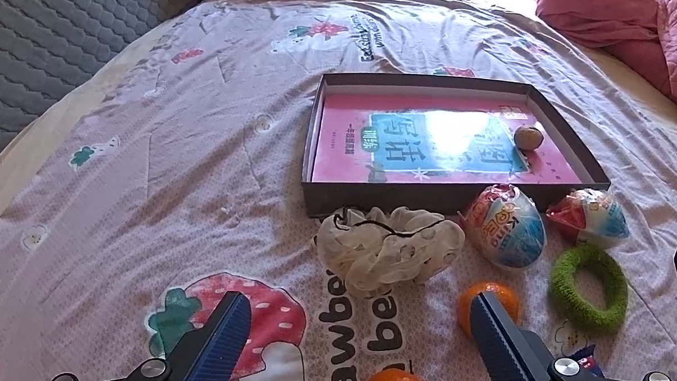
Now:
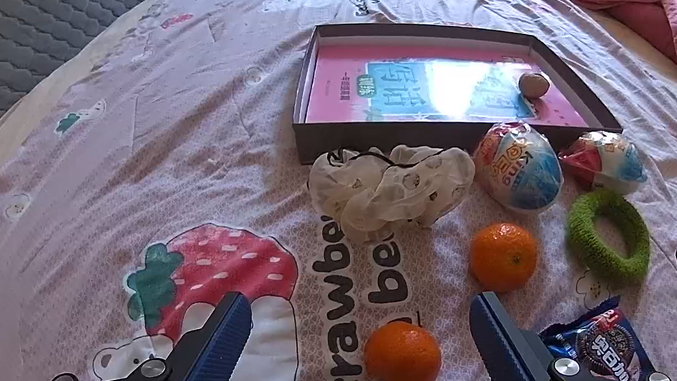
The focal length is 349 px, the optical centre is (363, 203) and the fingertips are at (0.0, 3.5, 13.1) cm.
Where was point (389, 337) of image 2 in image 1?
out of view
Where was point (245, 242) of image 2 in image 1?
[258, 293]
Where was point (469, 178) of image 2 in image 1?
[459, 244]
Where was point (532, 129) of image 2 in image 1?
[521, 192]
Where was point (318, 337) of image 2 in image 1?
[323, 379]
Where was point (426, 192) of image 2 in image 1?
[421, 258]
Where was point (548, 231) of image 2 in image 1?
[532, 285]
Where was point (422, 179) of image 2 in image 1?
[418, 247]
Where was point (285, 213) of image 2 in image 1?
[294, 266]
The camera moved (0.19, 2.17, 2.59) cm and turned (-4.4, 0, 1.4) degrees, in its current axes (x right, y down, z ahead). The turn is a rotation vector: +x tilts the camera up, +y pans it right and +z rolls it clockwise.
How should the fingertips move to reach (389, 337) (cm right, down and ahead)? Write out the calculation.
Same point in image 1: out of view, so can't triangulate
Estimated depth ~ 15.5 cm
Right of the camera ~ 1.2 cm
Down from the camera ~ 6.3 cm
From the fingertips = (right, down, depth) - fingertips = (1.2, 6.3, 15.5) - (0.0, 3.5, 13.1) = (1.2, 2.8, 2.4) cm
Between the fingers? no
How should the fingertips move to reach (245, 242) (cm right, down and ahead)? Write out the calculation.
Same point in image 1: (258, 293)
Lens distortion: too large to triangulate
Estimated depth ~ 21.1 cm
Right of the camera ~ -7.5 cm
Down from the camera ~ 2.5 cm
From the fingertips = (right, down, depth) - fingertips = (-7.5, 2.5, 21.1) - (0.0, 3.5, 13.1) = (-7.5, -1.0, 8.0) cm
Between the fingers? no
